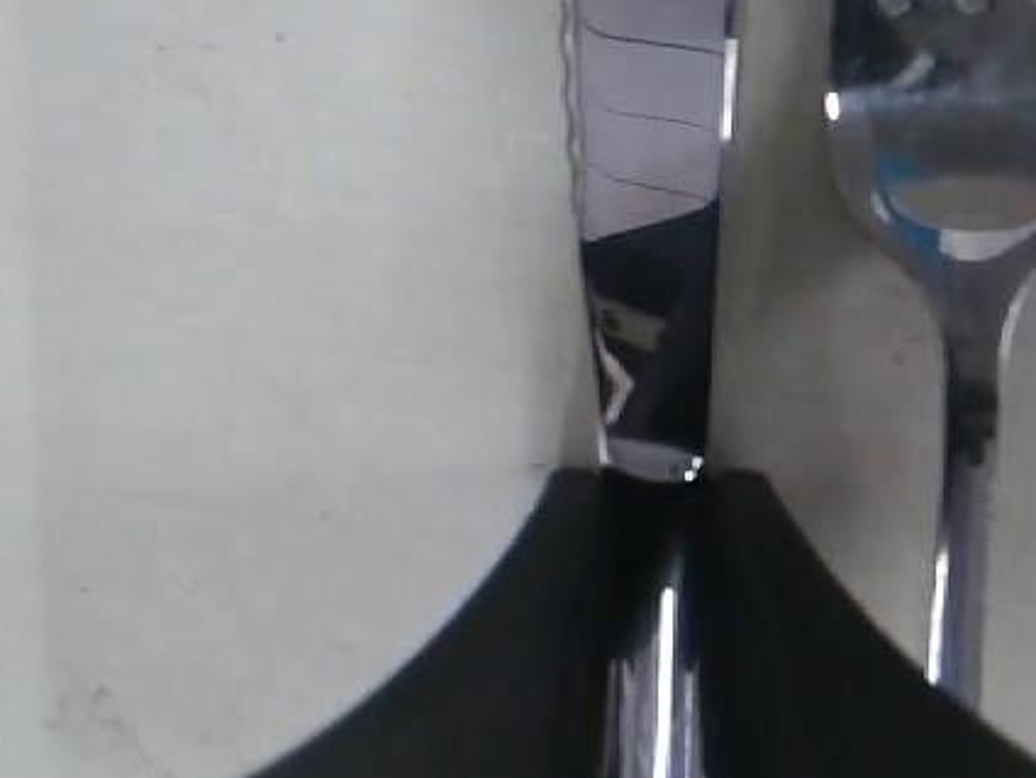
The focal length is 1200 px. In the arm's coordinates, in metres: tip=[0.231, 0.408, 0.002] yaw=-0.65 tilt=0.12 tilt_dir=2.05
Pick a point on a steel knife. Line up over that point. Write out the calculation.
Steel knife: pixel (652, 137)
Going straight down, the gripper lands at: (642, 580)
Gap right in the image ≈ -0.001 m
Gap up in the image ≈ 0.046 m
Image right, in the arm's axes = (cos(yaw), sin(yaw)) = (cos(-0.65), sin(-0.65)) = (0.796, -0.605)
Image up, in the arm's axes = (-sin(yaw), cos(yaw)) = (0.605, 0.796)
Move = gap right * image right + gap up * image up = -0.001 * (0.796, -0.605) + 0.046 * (0.605, 0.796) = (0.027, 0.037) m
Target = tip + move = (0.231, 0.408) + (0.027, 0.037) = (0.258, 0.445) m
Length of the move = sqrt(0.027^2 + 0.037^2) = 0.046 m
Lined up already (within 0.02 m)? 0.046 >= 0.02, so no
